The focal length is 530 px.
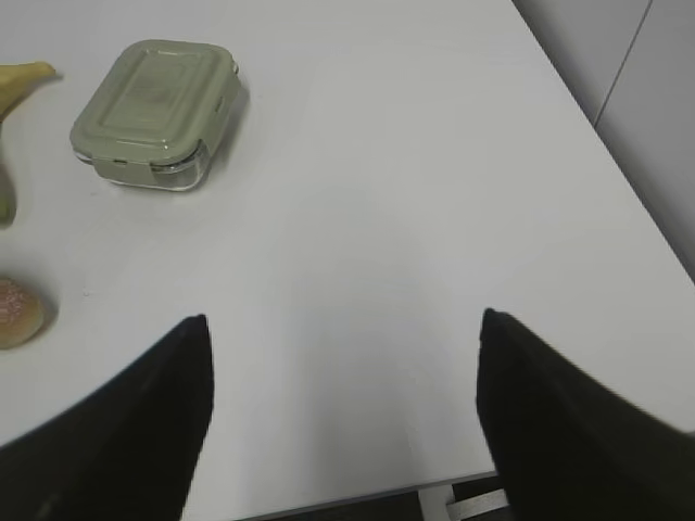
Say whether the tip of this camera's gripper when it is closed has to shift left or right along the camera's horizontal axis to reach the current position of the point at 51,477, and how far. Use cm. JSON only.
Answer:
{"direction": "left", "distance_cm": 3.4}

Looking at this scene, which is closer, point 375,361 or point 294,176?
point 375,361

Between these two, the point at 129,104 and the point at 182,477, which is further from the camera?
the point at 129,104

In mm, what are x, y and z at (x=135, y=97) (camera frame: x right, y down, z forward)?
(-168, -113, 420)

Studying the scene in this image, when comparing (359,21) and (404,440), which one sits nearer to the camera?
(404,440)

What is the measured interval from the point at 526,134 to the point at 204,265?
29.2cm

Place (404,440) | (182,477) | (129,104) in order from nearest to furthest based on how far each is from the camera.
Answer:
(182,477)
(404,440)
(129,104)

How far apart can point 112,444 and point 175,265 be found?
33.3 cm

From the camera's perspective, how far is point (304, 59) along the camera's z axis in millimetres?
534

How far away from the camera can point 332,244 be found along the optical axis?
39.9cm

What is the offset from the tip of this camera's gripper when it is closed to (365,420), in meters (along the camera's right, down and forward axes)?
(0.010, 0.083, 0.202)

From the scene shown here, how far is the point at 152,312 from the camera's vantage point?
0.37 metres

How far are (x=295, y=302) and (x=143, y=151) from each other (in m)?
0.15

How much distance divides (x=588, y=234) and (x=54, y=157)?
17.26 inches

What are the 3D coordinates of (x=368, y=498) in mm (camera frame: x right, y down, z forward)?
(10, 145, 301)

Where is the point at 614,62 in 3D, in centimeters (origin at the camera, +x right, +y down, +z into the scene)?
(22.4, -15.2, 45.5)

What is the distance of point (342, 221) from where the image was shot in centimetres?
41.2

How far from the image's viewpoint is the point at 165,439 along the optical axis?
9.2cm

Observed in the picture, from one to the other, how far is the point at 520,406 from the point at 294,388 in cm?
25.6

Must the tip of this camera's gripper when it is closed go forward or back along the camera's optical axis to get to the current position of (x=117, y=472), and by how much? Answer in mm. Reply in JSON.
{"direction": "back", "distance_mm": 48}

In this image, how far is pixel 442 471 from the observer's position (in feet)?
1.00

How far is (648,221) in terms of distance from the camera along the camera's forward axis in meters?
0.41

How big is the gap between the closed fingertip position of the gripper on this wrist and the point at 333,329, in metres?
0.24

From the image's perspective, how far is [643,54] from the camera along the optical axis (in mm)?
416

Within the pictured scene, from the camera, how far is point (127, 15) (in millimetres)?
584

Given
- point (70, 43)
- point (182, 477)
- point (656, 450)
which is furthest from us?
point (70, 43)

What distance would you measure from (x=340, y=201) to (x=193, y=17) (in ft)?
1.01
